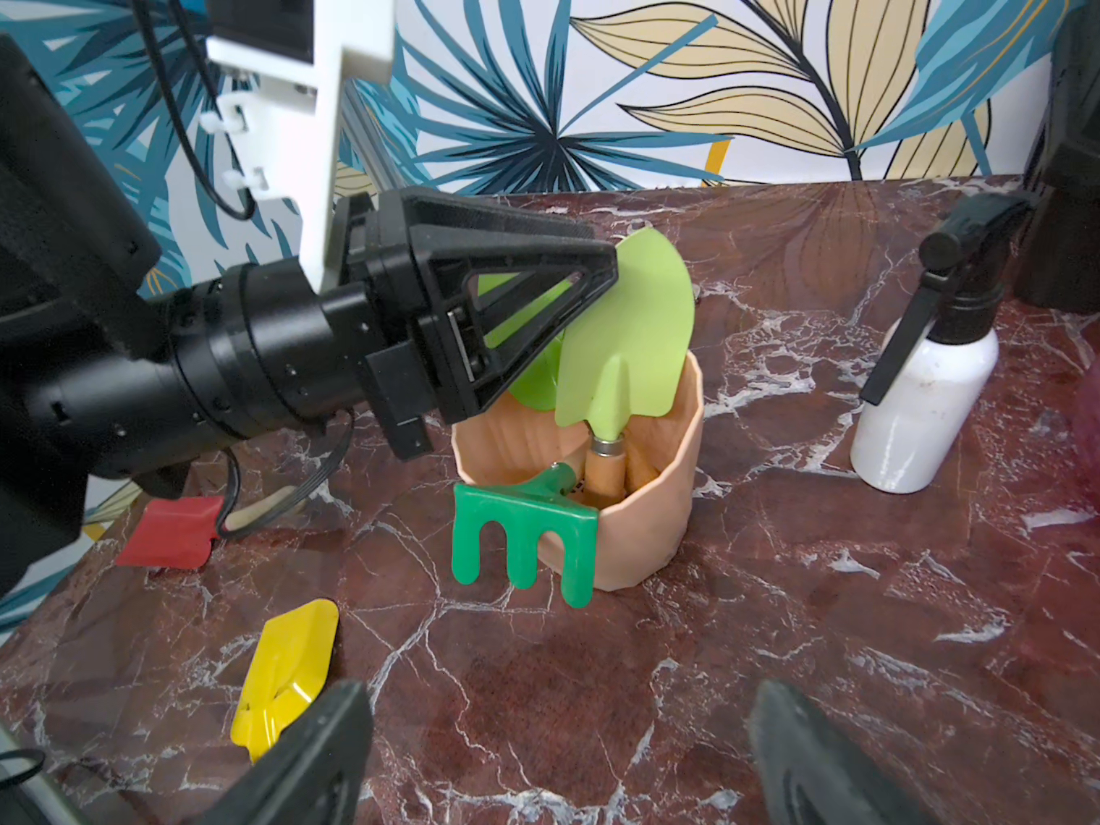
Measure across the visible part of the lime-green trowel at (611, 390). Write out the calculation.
Actual span ≈ 13.0 cm
Endpoints: (584, 483), (659, 232)
Span in the image = sqrt((659 - 584)^2 + (483 - 232)^2) = 262 px
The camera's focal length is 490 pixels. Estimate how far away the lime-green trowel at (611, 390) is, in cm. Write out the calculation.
Depth = focal length * actual span / span in the image = 490 * 13.0 / 262 = 24.3 cm
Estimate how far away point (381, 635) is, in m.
0.348
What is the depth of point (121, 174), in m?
0.517
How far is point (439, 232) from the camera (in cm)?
16.8
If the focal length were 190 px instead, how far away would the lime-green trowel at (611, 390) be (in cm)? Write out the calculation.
Depth = focal length * actual span / span in the image = 190 * 13.0 / 262 = 9.4 cm
